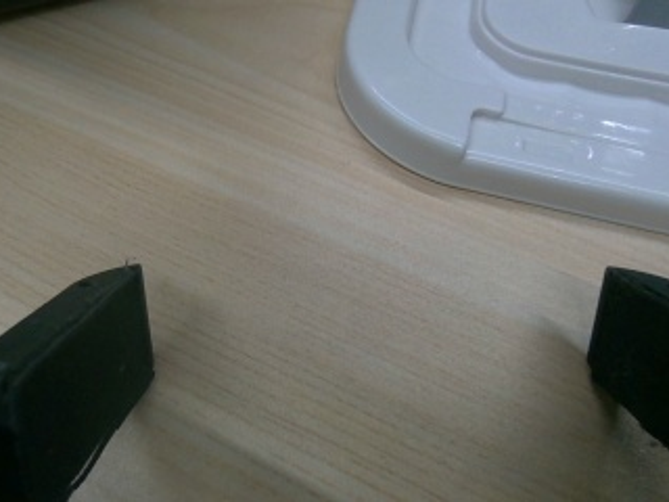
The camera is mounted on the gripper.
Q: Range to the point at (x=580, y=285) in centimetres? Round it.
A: 11 cm
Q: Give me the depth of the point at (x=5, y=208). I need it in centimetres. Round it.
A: 12 cm
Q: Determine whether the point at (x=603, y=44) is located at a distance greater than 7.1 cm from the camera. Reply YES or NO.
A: YES
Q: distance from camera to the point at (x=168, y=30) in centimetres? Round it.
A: 15 cm
